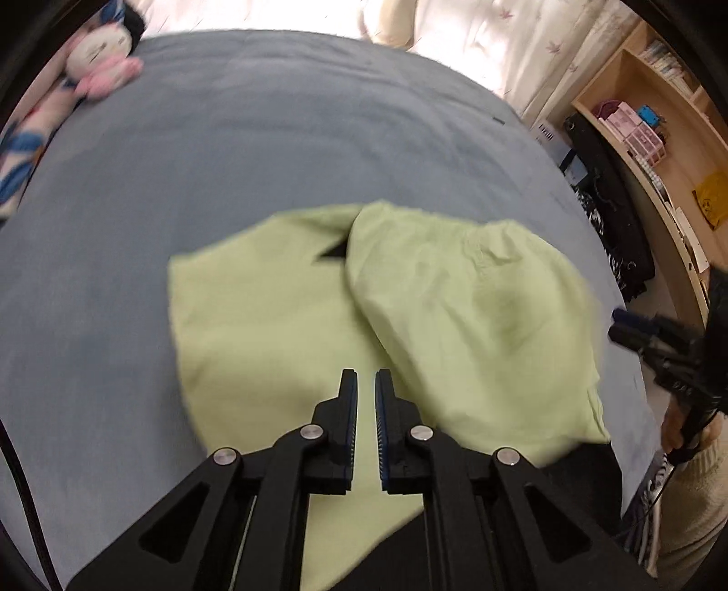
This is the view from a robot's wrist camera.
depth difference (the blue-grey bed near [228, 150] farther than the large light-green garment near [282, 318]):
5.8 centimeters
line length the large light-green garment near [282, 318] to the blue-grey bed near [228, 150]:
24.2 centimeters
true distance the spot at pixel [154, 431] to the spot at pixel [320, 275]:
20.3 centimeters
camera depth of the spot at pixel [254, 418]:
18.5 centimeters
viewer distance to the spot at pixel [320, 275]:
25.4 centimeters
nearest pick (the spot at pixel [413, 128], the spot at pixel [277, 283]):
the spot at pixel [277, 283]
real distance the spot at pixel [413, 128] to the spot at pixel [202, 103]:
37.5 centimeters
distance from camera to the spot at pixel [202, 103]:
30.3 centimeters
